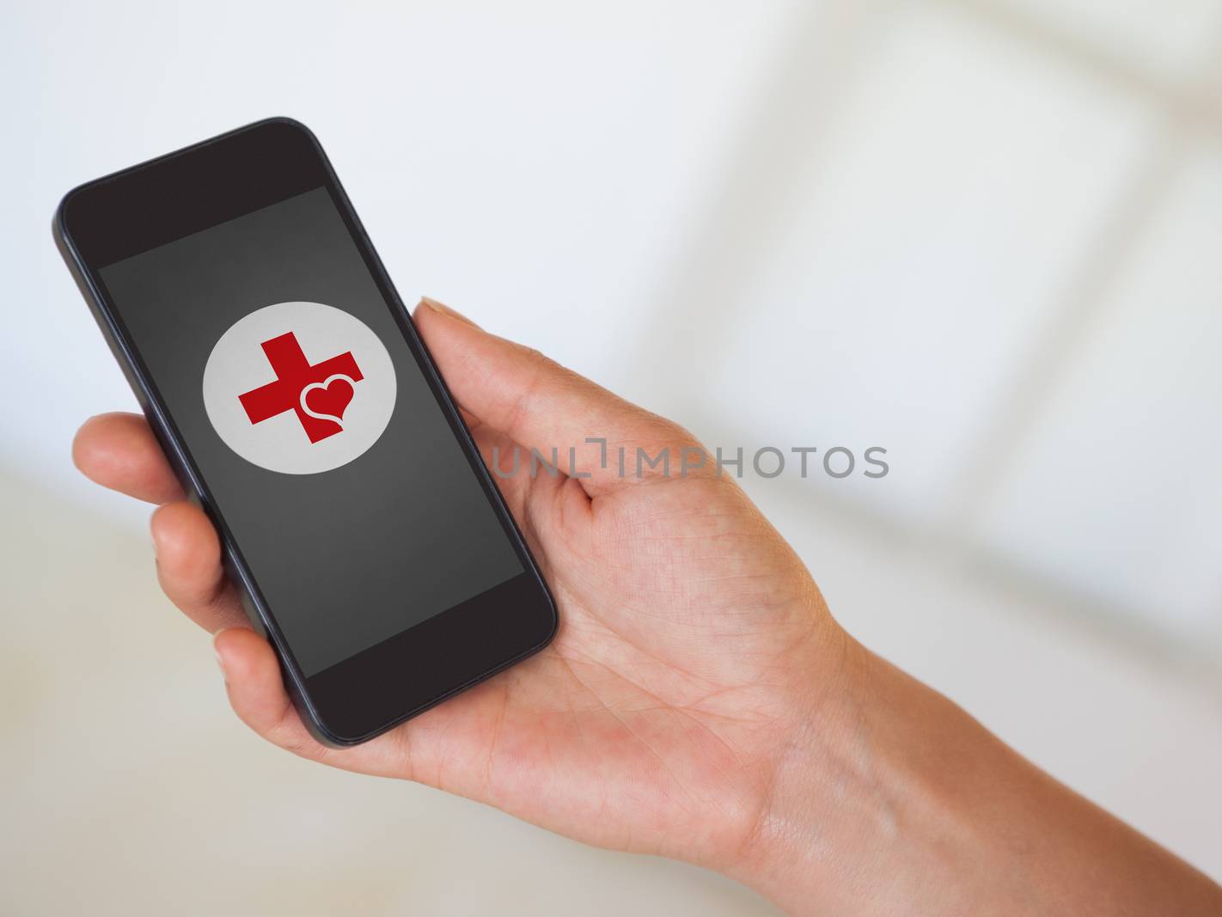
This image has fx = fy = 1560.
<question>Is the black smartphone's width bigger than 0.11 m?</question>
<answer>no</answer>
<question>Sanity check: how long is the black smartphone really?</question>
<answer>0.122 m</answer>
